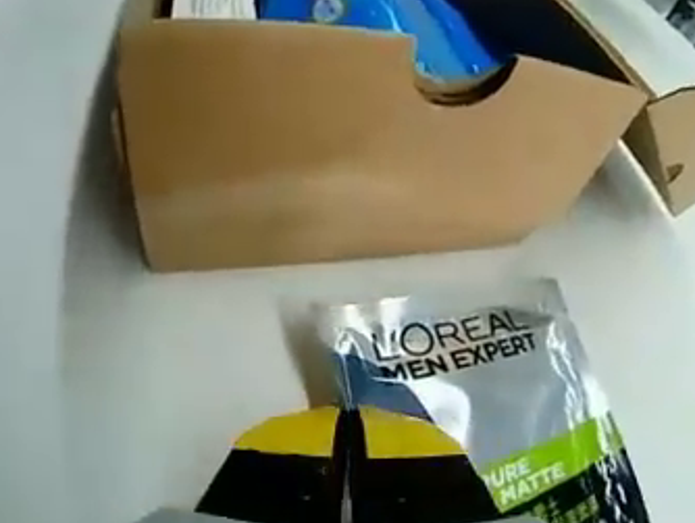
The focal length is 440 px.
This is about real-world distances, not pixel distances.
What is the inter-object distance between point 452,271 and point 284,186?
0.084m

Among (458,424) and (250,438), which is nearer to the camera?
(250,438)

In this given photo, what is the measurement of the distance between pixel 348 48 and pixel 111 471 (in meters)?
0.124

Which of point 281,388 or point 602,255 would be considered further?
point 602,255

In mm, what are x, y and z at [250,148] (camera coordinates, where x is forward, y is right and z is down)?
(96, -22, -25)

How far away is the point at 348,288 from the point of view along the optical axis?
0.153 meters

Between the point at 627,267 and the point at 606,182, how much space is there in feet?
0.214

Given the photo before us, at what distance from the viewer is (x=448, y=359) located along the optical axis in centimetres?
13.6

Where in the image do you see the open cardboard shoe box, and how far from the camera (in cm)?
[348, 136], 10.0 cm

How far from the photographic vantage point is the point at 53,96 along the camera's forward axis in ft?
0.529

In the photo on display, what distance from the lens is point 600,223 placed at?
0.211m

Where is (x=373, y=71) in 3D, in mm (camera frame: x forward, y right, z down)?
(86, 6, -39)

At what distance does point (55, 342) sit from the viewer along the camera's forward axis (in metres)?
0.114

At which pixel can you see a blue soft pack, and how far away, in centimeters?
(358, 1), 15.2 centimeters

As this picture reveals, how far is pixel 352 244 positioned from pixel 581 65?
0.358 ft

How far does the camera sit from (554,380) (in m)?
0.146

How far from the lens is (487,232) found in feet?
0.535

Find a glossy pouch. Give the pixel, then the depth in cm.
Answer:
(504,407), 13.6 cm

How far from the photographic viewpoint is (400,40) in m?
0.081
